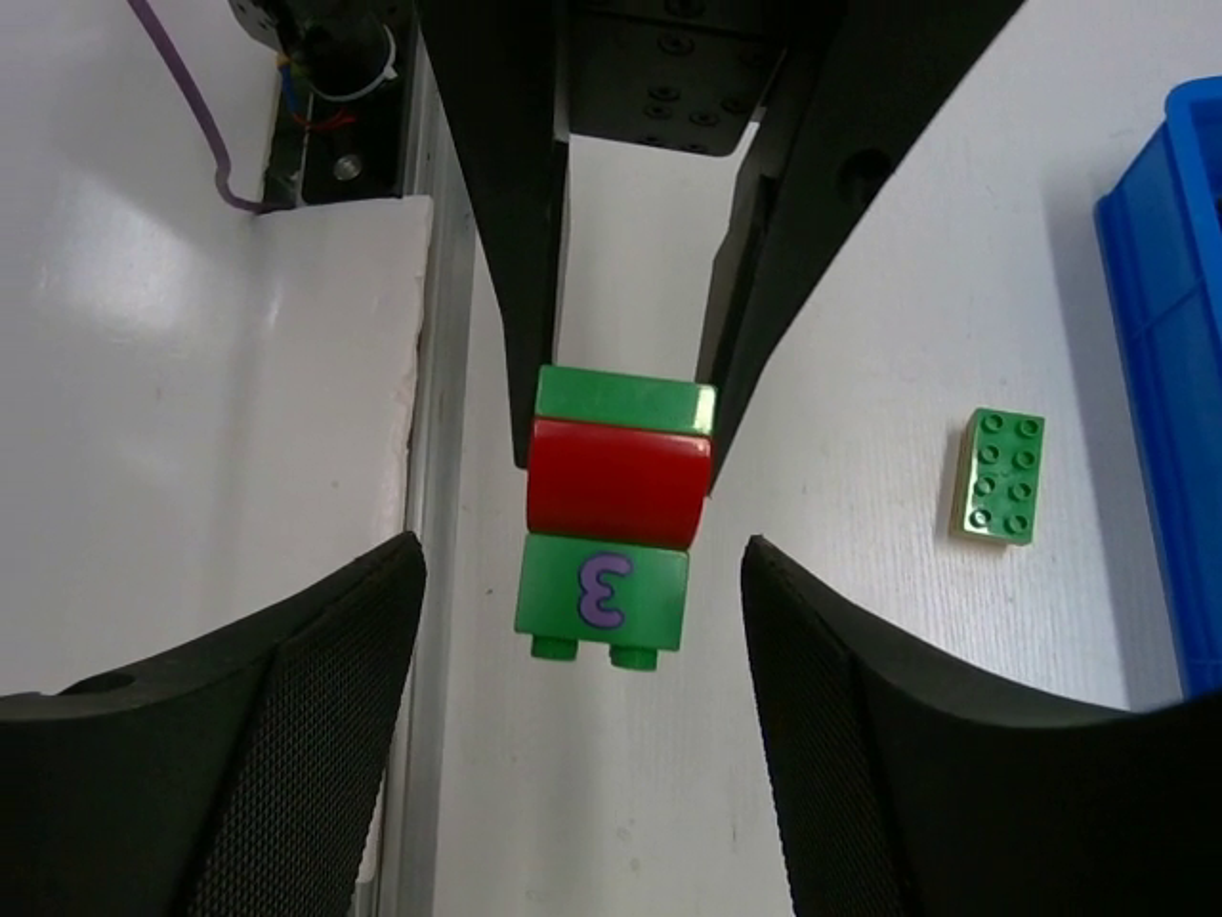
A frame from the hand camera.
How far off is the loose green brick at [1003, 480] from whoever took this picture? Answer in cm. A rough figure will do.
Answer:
36 cm
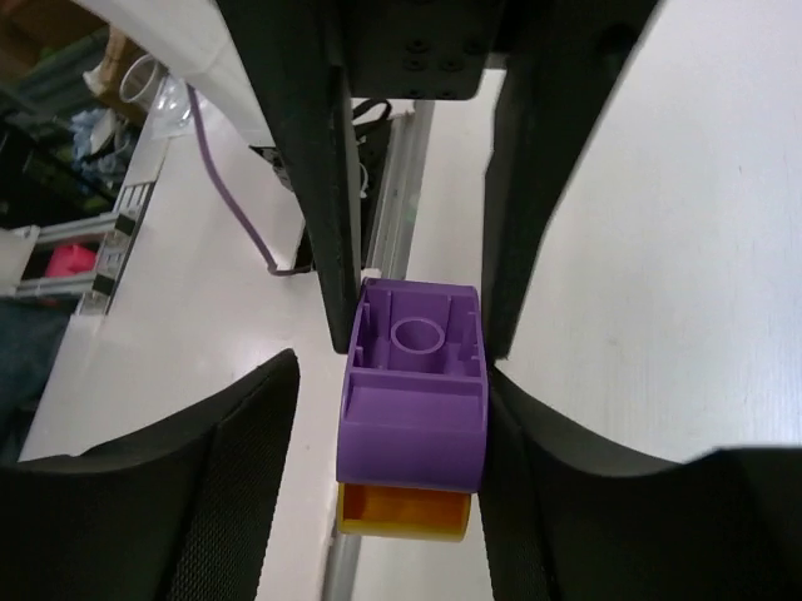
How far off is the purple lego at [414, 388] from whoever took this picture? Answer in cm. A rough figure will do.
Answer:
11 cm
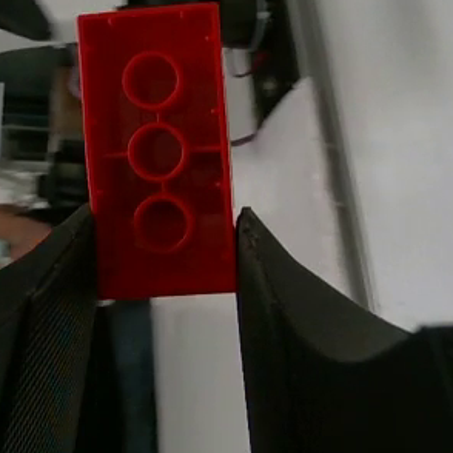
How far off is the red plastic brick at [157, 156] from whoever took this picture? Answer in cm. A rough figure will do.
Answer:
13 cm
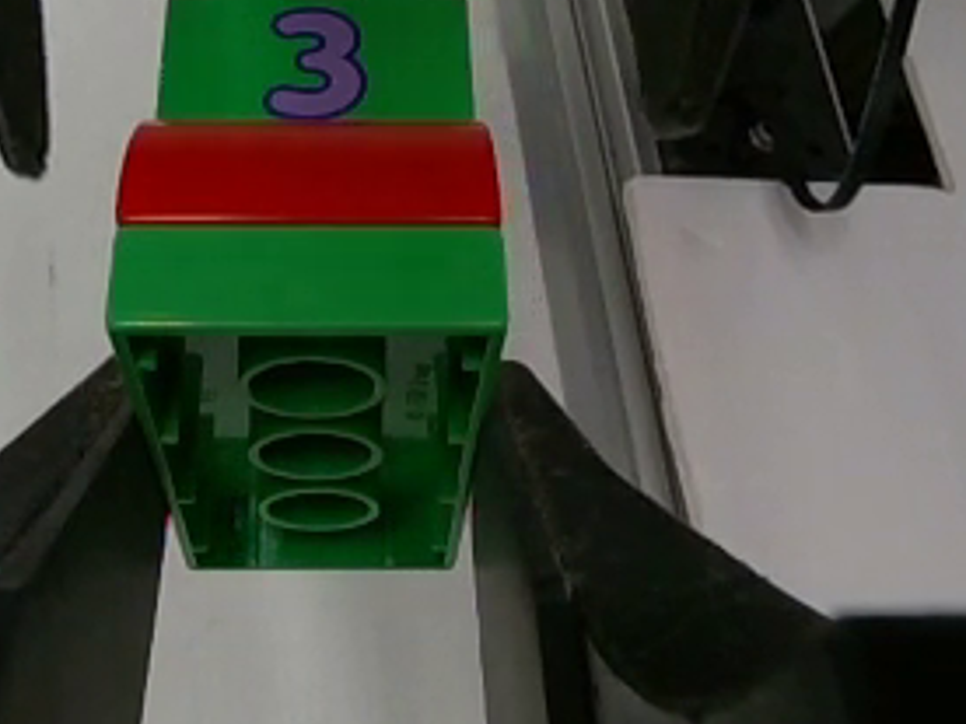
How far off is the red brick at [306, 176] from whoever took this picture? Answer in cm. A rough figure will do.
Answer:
12 cm
